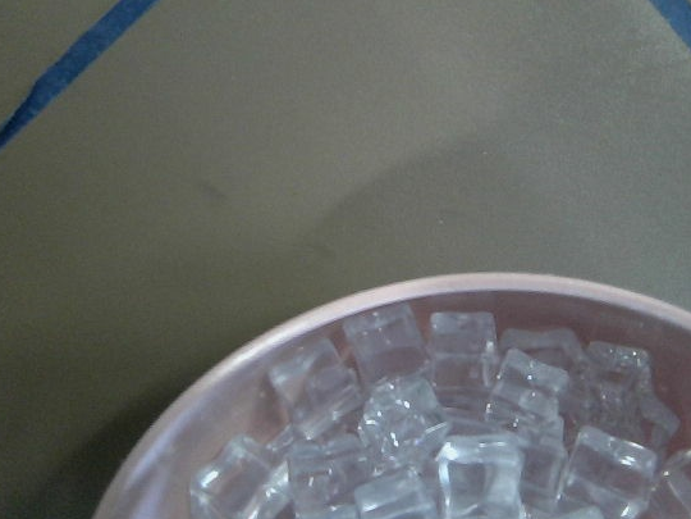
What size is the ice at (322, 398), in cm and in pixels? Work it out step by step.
Real span ≈ 2.6 cm
Edges: (299, 349), (336, 426)
Span in the image = √((336 − 299)² + (426 − 349)²) = 85 px
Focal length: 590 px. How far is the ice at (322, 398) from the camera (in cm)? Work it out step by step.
Distance from the camera = focal length × real span / span in the image = 590 × 2.6 / 85 = 18.0 cm
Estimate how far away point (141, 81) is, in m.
0.220
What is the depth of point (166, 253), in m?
0.227
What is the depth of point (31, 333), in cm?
23.1
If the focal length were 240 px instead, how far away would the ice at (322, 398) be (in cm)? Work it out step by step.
Distance from the camera = focal length × real span / span in the image = 240 × 2.6 / 85 = 7.3 cm
